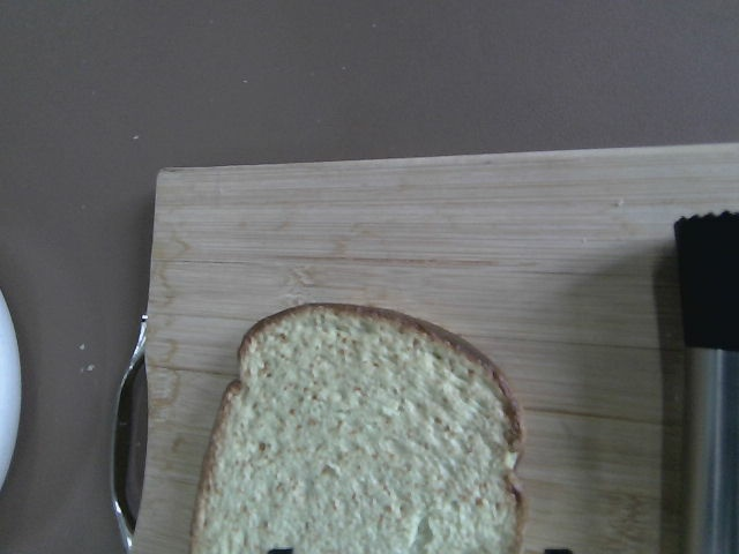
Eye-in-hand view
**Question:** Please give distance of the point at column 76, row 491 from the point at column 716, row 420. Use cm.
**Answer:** Approx. 27 centimeters

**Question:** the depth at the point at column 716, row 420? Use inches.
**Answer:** Approx. 6 inches

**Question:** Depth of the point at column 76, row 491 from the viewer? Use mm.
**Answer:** Approx. 259 millimeters

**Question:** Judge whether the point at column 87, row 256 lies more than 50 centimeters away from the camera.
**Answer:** No

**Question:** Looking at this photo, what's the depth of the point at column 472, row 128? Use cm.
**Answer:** Approx. 21 centimeters

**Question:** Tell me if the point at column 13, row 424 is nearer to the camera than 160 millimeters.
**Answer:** No

